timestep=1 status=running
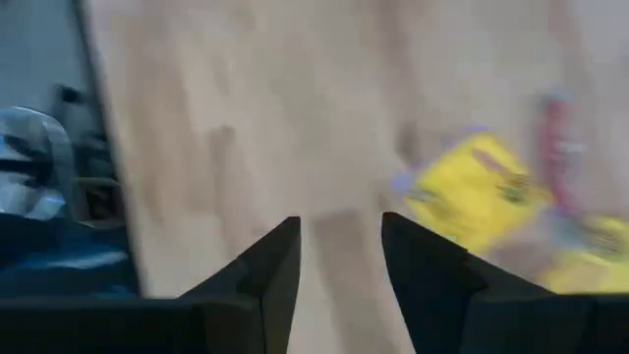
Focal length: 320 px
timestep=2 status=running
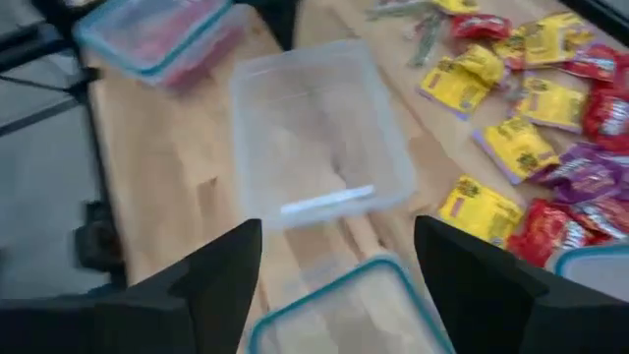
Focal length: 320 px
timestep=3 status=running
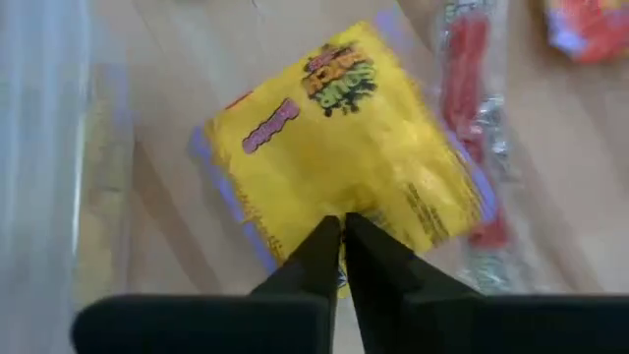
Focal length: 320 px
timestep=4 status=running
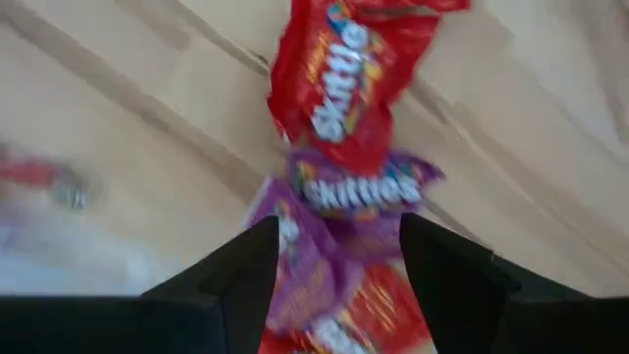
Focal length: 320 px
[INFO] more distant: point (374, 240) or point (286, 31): point (374, 240)
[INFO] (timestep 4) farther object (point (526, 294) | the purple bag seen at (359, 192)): the purple bag seen at (359, 192)
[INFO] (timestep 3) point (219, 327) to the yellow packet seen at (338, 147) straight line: 7.9 cm
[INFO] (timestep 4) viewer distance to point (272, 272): 9.0 cm
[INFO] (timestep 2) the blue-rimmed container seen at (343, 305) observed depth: 32.5 cm
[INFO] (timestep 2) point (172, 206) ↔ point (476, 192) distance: 36.4 cm
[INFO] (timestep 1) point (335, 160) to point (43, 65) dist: 33.1 cm
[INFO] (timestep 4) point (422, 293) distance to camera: 8.8 cm
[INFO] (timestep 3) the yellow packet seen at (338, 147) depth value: 10.6 cm
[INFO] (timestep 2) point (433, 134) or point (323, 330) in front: point (323, 330)
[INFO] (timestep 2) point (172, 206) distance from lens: 40.0 cm
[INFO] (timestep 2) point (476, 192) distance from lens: 35.6 cm
